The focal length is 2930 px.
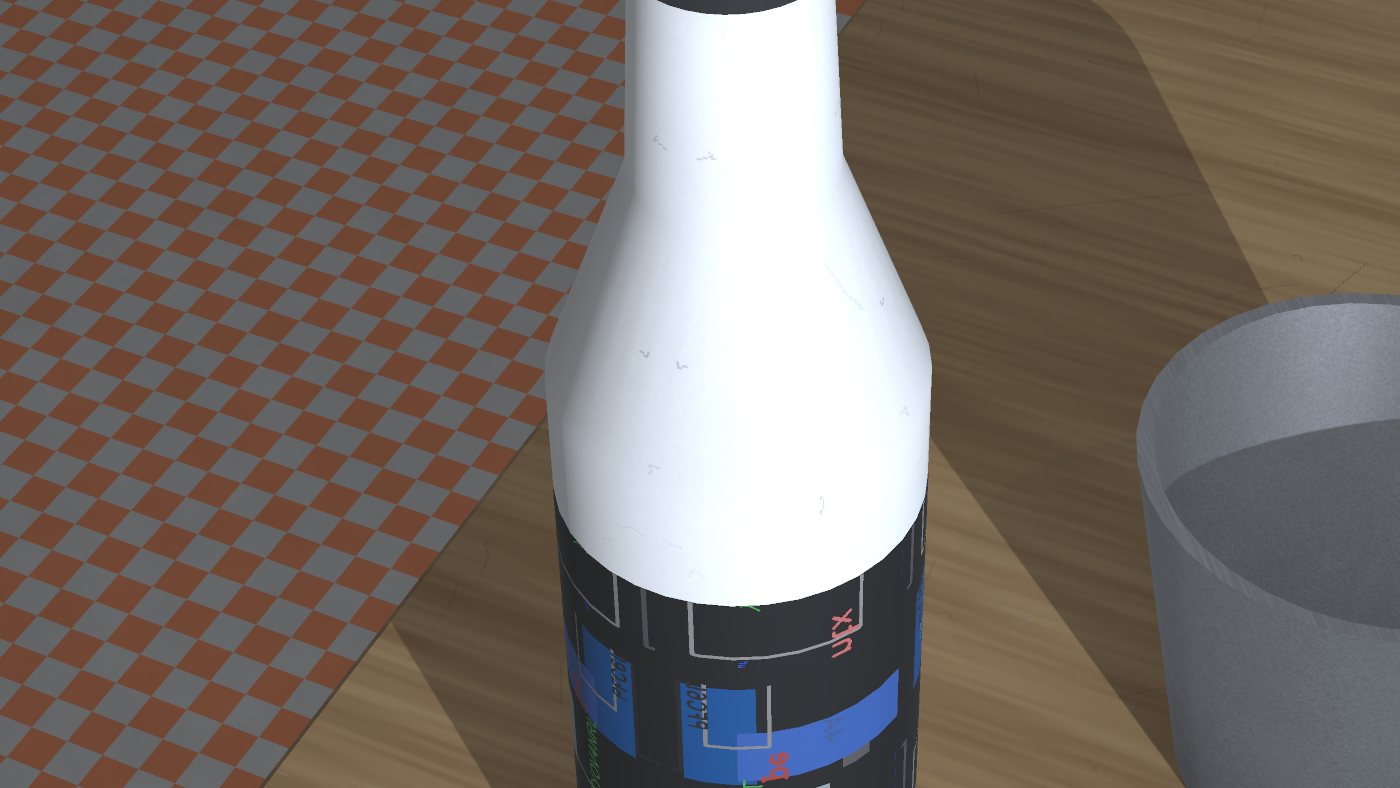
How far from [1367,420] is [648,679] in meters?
0.173

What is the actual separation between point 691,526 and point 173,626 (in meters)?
1.459

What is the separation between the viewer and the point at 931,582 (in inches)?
23.94

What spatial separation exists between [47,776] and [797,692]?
1376 millimetres

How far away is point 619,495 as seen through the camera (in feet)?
1.442

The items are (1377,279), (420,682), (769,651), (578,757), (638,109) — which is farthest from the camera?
(1377,279)

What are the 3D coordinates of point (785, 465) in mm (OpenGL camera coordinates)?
(13, -10, -430)

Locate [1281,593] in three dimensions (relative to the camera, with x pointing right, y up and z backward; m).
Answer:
(0.116, -0.040, -0.584)

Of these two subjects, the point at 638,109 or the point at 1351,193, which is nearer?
the point at 638,109

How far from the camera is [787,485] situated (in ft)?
1.415

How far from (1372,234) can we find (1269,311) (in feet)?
0.494

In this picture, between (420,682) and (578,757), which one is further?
(420,682)

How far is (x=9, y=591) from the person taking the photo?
1878 millimetres

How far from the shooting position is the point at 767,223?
1.361 ft

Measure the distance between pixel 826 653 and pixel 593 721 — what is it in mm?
48

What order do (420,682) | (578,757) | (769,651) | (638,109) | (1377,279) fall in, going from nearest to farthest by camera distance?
(638,109)
(769,651)
(578,757)
(420,682)
(1377,279)

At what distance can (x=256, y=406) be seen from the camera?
200.1 centimetres

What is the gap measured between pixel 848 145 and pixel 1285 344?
0.620ft

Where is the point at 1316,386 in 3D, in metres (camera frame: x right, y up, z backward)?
(0.118, 0.001, -0.558)

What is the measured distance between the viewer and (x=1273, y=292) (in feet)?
2.209

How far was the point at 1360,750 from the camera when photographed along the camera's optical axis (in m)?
0.514

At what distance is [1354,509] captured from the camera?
1.882ft

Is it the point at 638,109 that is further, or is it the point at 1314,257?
the point at 1314,257
